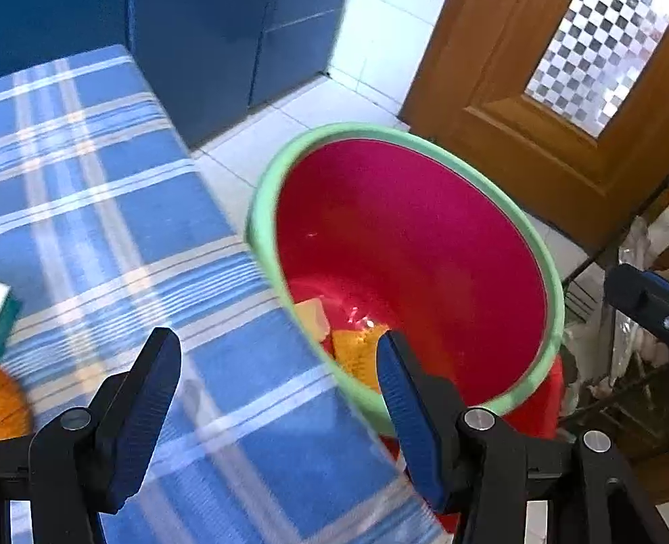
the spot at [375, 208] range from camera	0.405 m
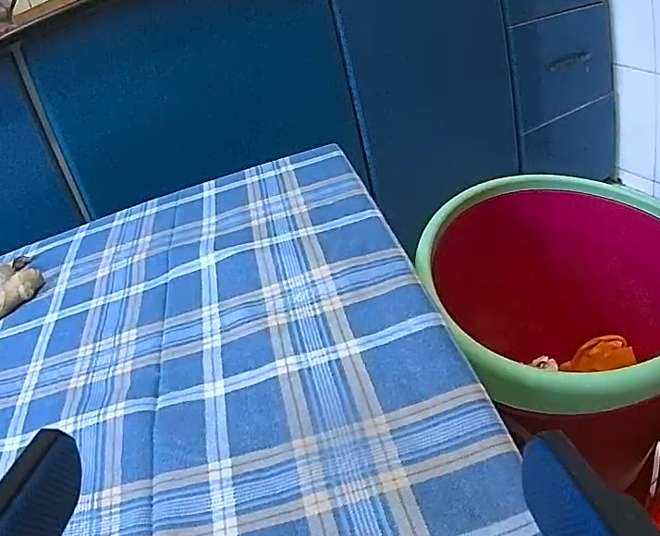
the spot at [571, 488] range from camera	0.089 m
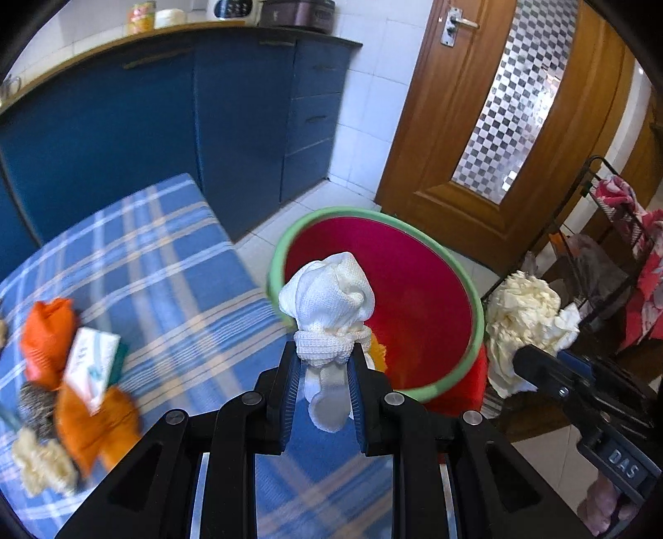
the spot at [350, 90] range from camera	0.916 m
